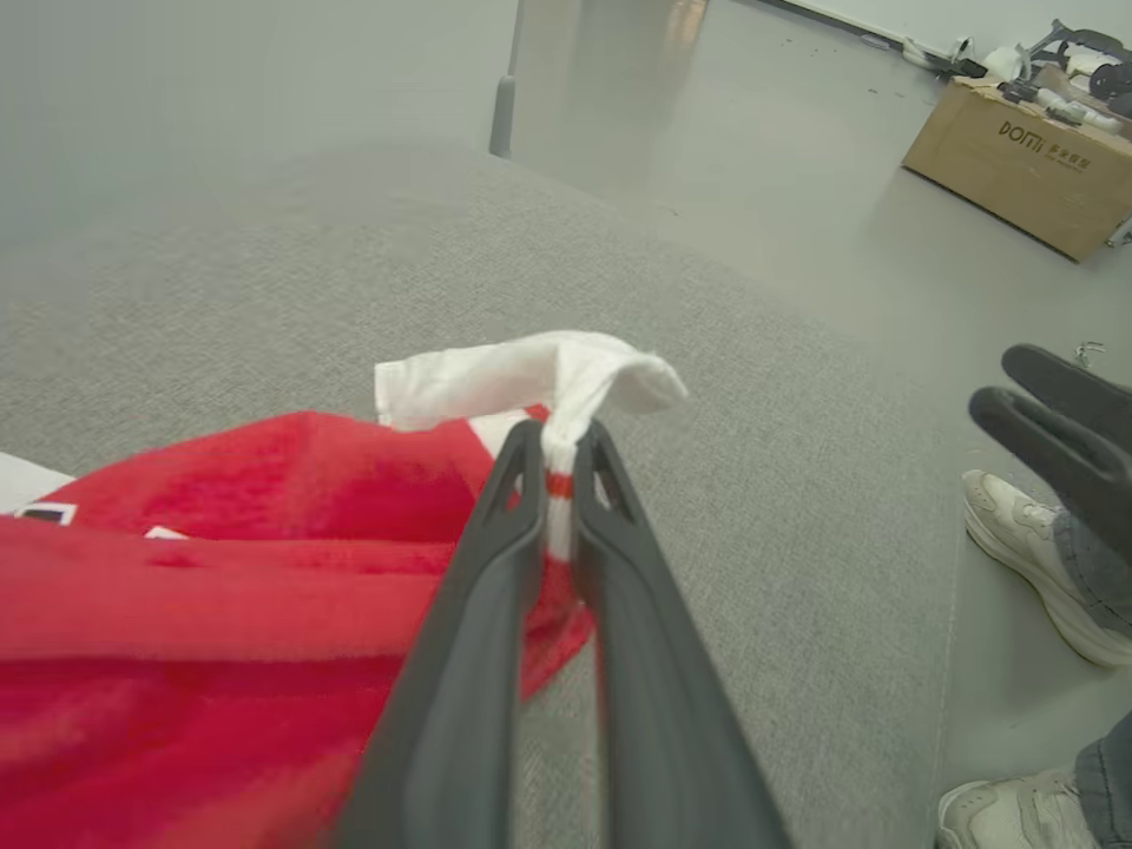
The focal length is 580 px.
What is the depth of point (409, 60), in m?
0.788
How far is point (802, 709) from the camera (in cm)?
20.5
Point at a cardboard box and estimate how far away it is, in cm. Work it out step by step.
Pixel: (1038, 166)
Edge pixels: (936, 107), (1131, 214)
Apparent size = sqrt((1131 - 936)**2 + (214 - 107)**2) = 222 px
Physical size ~ 56.8 cm
Distance = focal length * physical size / apparent size = 580 * 56.8 / 222 = 148.4 cm
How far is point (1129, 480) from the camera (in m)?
0.111
